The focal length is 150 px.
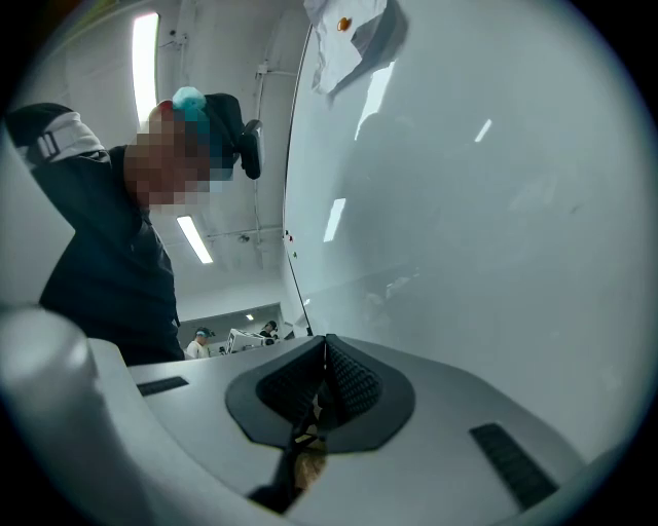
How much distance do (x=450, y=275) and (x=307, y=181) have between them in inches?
17.84

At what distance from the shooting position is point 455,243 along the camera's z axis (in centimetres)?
12.7

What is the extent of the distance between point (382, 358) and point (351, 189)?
0.269 metres

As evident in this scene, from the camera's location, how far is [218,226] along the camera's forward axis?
7.611 ft

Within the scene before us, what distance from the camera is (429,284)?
0.154 meters

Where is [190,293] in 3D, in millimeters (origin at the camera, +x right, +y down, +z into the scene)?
(-3652, 836, 3320)

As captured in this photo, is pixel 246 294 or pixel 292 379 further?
pixel 246 294

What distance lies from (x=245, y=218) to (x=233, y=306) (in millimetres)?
2461

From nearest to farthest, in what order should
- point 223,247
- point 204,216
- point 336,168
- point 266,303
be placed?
1. point 336,168
2. point 204,216
3. point 223,247
4. point 266,303

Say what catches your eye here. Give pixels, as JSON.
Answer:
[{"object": "paper note", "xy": [350, 31]}, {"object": "board", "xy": [495, 185]}]

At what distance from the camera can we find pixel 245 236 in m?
2.697

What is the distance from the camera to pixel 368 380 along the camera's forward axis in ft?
0.207

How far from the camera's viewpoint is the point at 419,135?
0.423 ft

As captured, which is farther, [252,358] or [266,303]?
[266,303]

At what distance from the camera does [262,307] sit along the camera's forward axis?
387.5 cm

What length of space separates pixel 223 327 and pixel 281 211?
3.500 m

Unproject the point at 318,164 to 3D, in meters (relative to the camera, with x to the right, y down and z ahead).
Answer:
(-0.025, -0.252, 0.365)

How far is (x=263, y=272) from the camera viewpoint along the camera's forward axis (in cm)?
413.4
